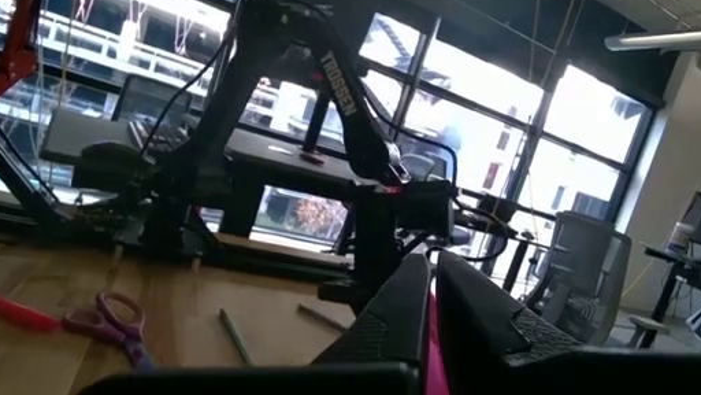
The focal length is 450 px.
> Which one is closer up, the surface at [473, 99] or the surface at [60, 139]?
The surface at [60, 139] is nearer the lens.
> From where this photo was taken, how far away is the surface at [653, 194]?
About 12.7 feet from the camera.
> Is the surface at [546, 176] more distant from the camera than 5 feet? (yes/no)
Yes.
> Is the surface at [310, 176] nearer to the point the photo was taken from than the surface at [223, 24]? (yes/no)
Yes.
> For the log: distance between the surface at [310, 176] and the surface at [653, 194]?
Around 13.2 feet.
> In this picture, how far from the camera is the surface at [4, 264]?
Depth: 1.8 feet.
> The surface at [546, 176] to the surface at [60, 139], how far?
Looks like 12.2 feet.
